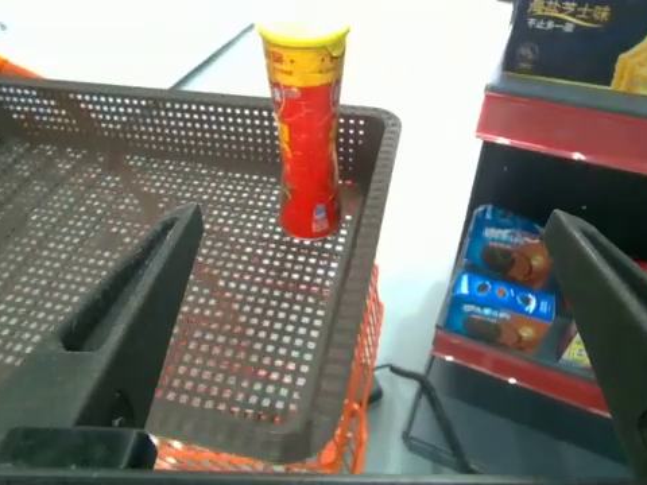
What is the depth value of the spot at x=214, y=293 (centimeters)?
About 40.6 cm from the camera.
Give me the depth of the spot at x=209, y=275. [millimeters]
It's about 421 mm away.
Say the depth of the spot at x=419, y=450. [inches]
39.9 in or so.
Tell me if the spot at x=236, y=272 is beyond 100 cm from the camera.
no
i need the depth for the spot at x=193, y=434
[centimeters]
Close to 27.5 cm.
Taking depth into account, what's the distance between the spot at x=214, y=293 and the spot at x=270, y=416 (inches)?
Just about 5.2 in.
